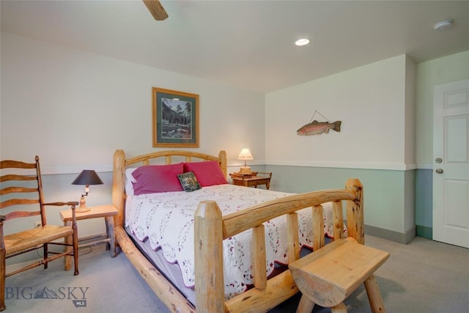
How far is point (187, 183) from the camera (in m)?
2.81
